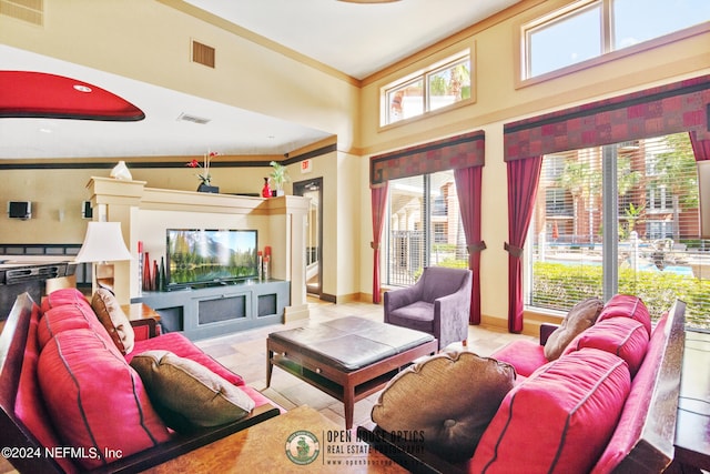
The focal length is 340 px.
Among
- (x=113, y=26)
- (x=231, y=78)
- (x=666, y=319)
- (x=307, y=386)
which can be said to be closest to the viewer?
(x=666, y=319)

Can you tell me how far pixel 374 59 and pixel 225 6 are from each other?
7.57ft

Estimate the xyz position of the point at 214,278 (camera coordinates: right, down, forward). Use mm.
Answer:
(-1696, 496, 4070)

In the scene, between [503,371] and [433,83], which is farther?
[433,83]

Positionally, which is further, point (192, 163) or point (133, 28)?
point (192, 163)

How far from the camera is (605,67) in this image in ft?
11.6

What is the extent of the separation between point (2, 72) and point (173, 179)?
352 cm

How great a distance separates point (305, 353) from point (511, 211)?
3136 millimetres

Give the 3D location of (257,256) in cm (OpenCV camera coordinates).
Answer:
(-131, 27, 455)

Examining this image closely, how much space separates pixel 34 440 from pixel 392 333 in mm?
2041

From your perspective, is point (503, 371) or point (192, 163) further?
point (192, 163)

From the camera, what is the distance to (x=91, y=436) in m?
0.86

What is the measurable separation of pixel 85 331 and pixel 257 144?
5.59 metres

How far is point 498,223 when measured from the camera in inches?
169

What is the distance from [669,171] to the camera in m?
3.24

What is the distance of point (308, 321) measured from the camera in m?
4.65

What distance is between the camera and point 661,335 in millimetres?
1246

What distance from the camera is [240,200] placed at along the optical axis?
175 inches

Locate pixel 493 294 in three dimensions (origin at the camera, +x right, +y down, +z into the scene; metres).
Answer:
(1.78, 0.75, 4.35)

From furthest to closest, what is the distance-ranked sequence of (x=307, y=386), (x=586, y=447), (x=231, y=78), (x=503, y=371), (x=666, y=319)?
(x=231, y=78)
(x=307, y=386)
(x=666, y=319)
(x=503, y=371)
(x=586, y=447)

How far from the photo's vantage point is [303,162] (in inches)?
255

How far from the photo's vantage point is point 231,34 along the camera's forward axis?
4.43 m

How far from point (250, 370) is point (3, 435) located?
2.39 metres
